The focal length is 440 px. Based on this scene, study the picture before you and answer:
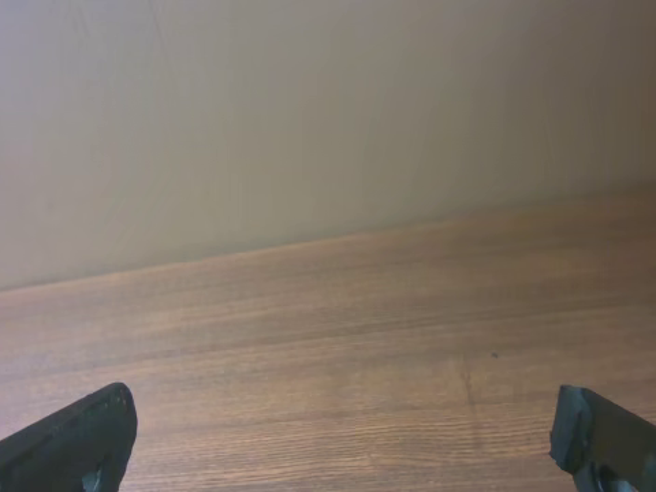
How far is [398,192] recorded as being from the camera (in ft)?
1.996

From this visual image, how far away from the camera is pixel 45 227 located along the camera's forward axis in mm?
671

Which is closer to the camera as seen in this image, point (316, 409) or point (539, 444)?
point (539, 444)

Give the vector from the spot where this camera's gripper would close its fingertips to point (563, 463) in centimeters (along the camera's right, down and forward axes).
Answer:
(4.5, 1.1, -0.5)

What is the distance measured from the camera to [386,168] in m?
0.595

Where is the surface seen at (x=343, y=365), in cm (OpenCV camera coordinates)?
(1.4, 10.4, 38.4)

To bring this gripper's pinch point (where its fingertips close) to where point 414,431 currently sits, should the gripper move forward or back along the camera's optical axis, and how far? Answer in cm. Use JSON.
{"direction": "forward", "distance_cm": 21.2}

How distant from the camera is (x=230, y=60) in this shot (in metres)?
0.548

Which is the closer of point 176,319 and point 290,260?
point 176,319

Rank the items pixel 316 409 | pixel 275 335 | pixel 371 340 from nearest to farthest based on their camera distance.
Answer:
1. pixel 316 409
2. pixel 371 340
3. pixel 275 335

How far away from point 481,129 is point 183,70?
1.257 ft

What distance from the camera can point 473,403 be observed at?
1.037 feet

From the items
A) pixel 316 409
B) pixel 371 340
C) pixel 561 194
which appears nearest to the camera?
pixel 316 409

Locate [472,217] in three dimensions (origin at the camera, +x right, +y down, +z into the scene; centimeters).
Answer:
(19.7, -3.8, 59.3)

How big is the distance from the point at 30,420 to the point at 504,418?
40.8 centimetres

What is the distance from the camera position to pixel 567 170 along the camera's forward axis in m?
0.577

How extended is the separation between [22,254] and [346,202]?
503 mm

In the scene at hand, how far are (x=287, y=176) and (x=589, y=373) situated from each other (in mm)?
428

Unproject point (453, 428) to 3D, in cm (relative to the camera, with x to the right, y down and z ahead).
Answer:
(8.7, 12.6, 30.1)

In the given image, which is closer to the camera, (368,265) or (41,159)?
(368,265)

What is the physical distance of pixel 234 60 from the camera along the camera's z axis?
54.7 cm

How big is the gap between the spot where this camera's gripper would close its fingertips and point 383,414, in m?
0.251

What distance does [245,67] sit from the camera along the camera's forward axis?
55.0 centimetres

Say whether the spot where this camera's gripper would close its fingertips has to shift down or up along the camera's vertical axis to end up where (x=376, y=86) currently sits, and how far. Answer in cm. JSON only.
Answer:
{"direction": "up", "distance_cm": 23.3}

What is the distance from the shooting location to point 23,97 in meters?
0.587

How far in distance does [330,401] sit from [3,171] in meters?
0.581

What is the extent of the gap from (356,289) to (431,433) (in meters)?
0.214
